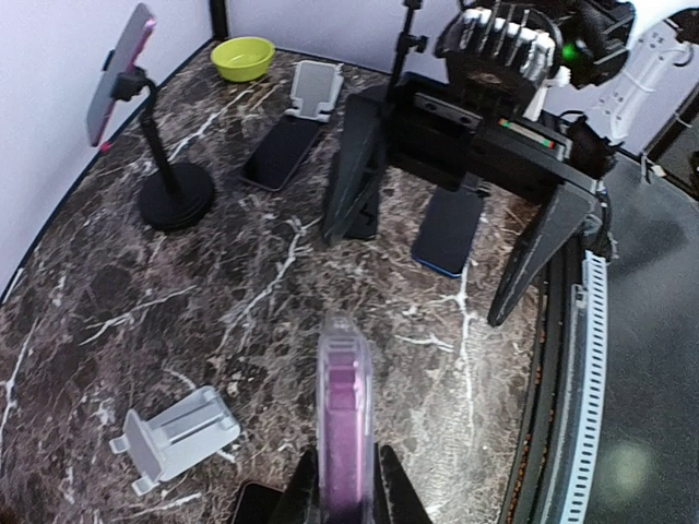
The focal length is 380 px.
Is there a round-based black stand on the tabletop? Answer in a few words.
Yes, there is.
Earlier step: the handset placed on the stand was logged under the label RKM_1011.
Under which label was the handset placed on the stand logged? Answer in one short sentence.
It was logged under the label RKM_1011.
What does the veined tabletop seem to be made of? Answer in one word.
Marble
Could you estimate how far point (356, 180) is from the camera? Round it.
8 inches
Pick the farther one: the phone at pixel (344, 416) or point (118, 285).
point (118, 285)
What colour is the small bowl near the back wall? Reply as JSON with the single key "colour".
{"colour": "yellow-green"}
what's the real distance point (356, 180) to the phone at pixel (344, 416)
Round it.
6 inches
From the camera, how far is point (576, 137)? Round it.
18 inches
